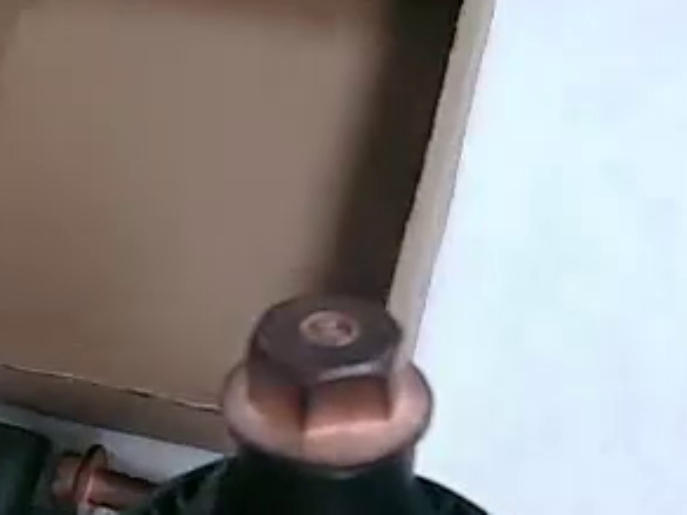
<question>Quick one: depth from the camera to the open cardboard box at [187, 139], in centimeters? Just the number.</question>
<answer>31.8</answer>
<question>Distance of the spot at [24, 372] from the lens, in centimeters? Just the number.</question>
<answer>24.4</answer>
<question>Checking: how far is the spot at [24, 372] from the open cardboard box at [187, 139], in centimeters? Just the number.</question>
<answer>10.0</answer>
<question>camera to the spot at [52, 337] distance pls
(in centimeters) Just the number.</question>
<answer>29.6</answer>
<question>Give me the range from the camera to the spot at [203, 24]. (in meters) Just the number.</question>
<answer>0.334</answer>
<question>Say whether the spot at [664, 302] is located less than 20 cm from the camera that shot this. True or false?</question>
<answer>False.</answer>
